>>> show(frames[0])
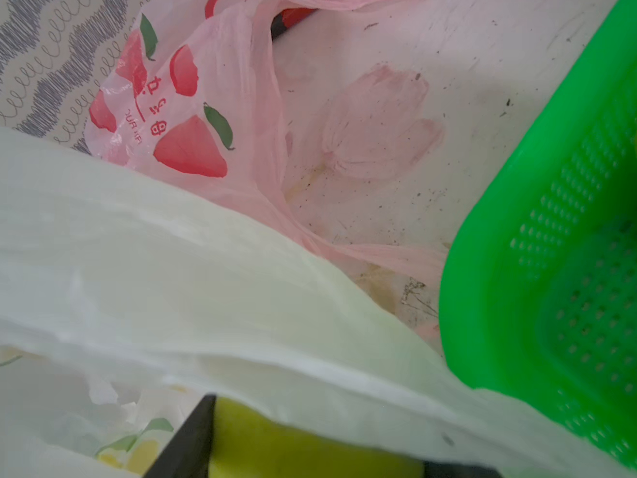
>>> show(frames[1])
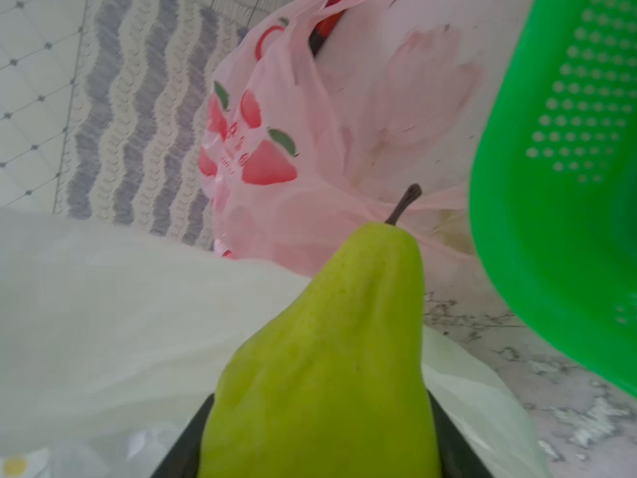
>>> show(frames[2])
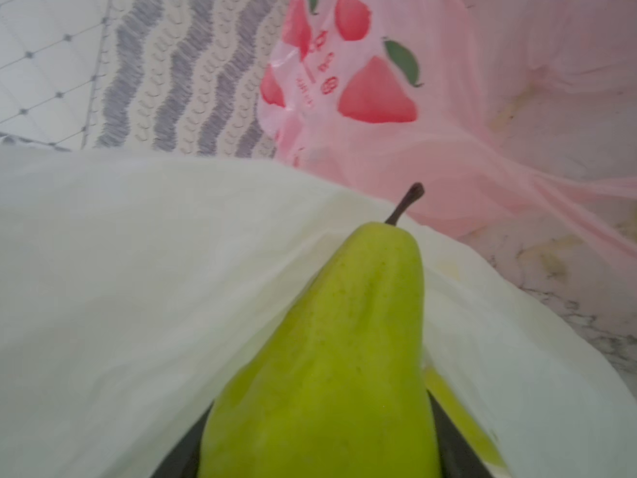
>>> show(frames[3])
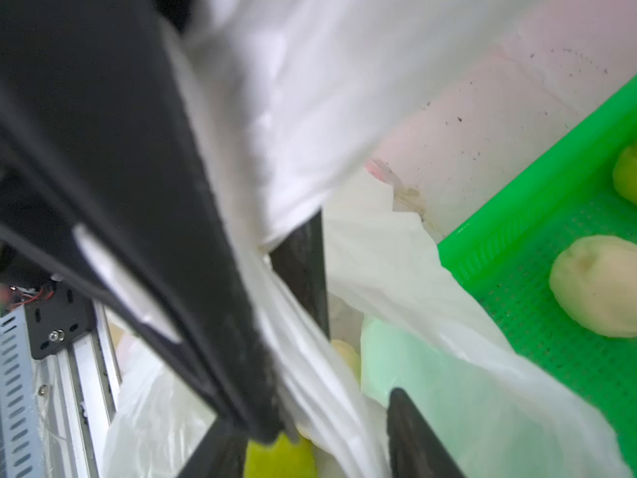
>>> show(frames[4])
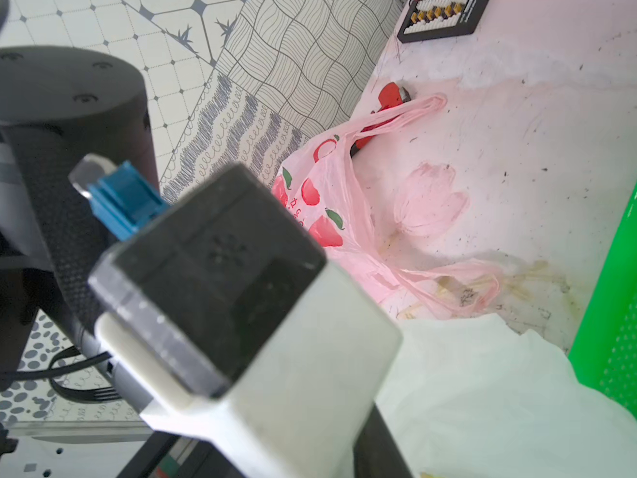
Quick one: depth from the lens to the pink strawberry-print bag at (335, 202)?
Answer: 44.8cm
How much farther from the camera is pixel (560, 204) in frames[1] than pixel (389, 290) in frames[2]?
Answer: 8.9cm
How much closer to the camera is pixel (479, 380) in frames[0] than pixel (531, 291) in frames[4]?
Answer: 20.8cm
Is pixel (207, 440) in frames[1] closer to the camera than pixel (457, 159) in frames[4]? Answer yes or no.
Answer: yes
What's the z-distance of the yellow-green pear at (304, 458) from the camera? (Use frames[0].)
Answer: 7.7cm
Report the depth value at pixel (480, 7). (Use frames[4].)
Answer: 47.0cm
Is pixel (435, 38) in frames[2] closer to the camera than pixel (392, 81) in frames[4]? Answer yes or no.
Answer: yes
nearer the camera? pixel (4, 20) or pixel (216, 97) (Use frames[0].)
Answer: pixel (216, 97)
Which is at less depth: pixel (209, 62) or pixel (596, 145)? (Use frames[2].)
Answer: pixel (596, 145)
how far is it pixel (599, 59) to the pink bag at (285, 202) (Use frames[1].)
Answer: 21.2cm
